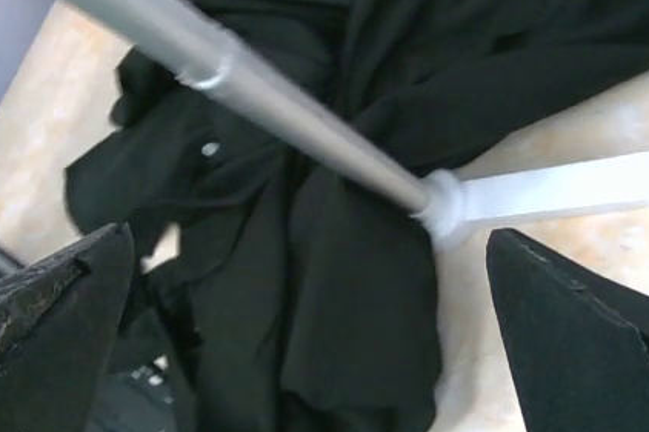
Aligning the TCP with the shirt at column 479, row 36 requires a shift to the right.
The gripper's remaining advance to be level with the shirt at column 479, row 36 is 0.250 m.
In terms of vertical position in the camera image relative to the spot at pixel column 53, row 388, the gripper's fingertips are further up.
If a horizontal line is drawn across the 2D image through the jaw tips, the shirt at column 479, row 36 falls above it.
